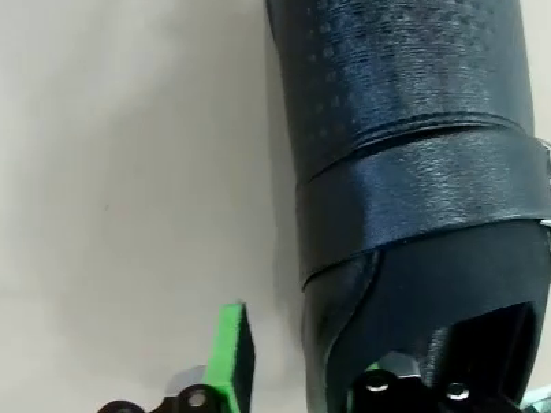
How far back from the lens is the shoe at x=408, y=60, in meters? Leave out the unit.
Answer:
0.113
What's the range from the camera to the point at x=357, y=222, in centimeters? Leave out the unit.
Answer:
11.3
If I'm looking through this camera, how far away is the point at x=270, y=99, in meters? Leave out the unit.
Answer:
0.172
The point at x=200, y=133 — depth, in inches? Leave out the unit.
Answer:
6.8
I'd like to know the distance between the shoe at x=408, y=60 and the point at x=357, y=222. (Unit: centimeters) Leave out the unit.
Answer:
4.1
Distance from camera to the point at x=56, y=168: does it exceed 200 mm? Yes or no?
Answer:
no
